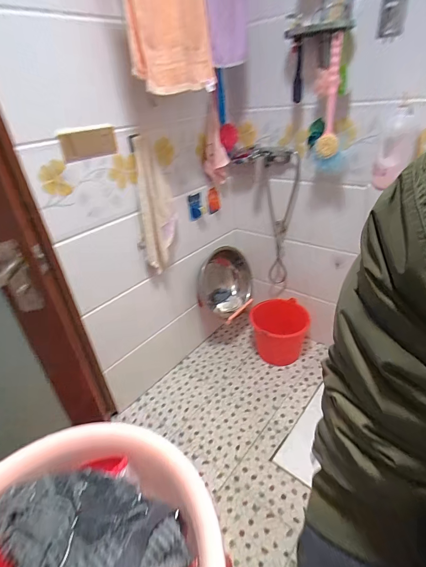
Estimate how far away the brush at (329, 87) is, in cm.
113.9
